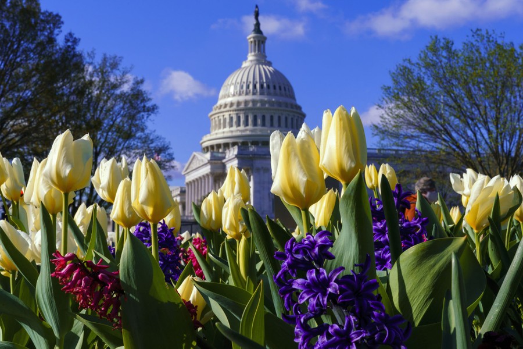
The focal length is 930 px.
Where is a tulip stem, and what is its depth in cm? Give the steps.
Location: (64, 222)
Opposite edges: (64, 255), (65, 192)
Size in the image = √((65 − 64)² + (255 − 192)²) = 63 px
True size ≈ 6.7 cm
Distance from the camera = focal length × true size / size in the image = 930 × 6.7 / 63 = 98.9 cm
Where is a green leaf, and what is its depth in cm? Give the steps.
Location: (50, 284)
Opposite edges: (42, 204), (58, 340)
Size in the image = √((58 − 42)² + (340 − 204)²) = 137 px
True size ≈ 13.2 cm
Distance from the camera = focal length × true size / size in the image = 930 × 13.2 / 137 = 89.6 cm
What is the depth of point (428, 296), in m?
0.783
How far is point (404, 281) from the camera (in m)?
0.779
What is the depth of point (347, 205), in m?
0.755
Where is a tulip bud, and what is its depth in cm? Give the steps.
Location: (298, 171)
Opposite edges: (300, 208), (302, 126)
Size in the image = √((302 − 300)² + (208 − 126)²) = 82 px
True size ≈ 7.6 cm
Distance from the camera = focal length × true size / size in the image = 930 × 7.6 / 82 = 86.2 cm
